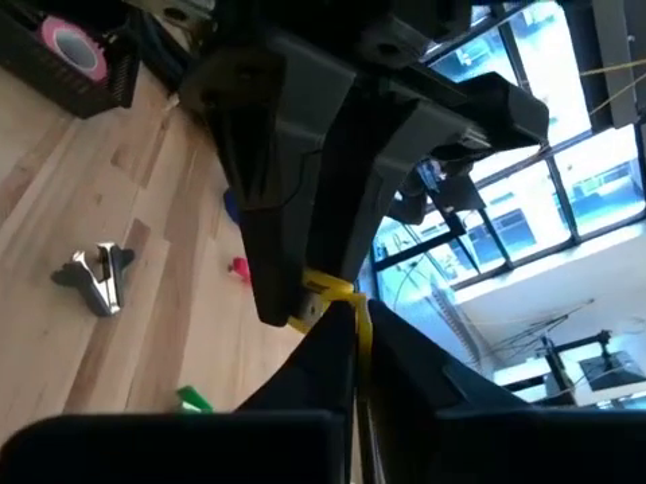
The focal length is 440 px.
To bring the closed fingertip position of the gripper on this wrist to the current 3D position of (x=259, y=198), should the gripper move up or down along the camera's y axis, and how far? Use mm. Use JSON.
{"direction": "up", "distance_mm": 31}

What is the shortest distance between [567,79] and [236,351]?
4.205m

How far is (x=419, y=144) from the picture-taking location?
0.141 m

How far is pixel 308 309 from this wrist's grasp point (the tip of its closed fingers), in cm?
2.8

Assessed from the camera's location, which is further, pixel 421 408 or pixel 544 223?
pixel 544 223

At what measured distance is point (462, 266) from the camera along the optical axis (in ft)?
15.731

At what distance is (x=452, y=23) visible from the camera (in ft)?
0.430

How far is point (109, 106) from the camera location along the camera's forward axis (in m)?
0.392

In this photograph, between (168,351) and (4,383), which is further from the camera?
(168,351)

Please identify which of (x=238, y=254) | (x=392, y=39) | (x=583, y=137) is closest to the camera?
(x=392, y=39)

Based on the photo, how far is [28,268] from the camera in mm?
308

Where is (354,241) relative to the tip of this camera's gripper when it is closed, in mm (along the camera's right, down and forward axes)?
(0, -19, 29)

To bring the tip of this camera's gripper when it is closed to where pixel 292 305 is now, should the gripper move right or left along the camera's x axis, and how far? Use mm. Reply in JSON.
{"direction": "left", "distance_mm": 19}

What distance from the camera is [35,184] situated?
339 millimetres

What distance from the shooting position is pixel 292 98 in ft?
0.367

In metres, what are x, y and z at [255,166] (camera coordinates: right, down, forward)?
(-0.021, -0.023, 0.135)

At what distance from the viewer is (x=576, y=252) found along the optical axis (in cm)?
446.3

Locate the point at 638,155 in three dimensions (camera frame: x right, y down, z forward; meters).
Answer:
(2.913, -0.802, 4.009)

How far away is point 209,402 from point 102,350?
115 mm

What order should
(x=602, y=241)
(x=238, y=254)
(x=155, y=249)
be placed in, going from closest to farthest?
(x=155, y=249), (x=238, y=254), (x=602, y=241)

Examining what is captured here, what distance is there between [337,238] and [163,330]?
30.3 cm

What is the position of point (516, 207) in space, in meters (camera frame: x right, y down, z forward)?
(1.965, -0.350, 4.445)

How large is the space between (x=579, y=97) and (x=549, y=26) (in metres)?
0.703

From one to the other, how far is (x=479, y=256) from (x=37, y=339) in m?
4.842

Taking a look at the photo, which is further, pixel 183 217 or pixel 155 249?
pixel 183 217

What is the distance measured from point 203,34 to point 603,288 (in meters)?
5.235

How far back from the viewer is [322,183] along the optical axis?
5.86 inches
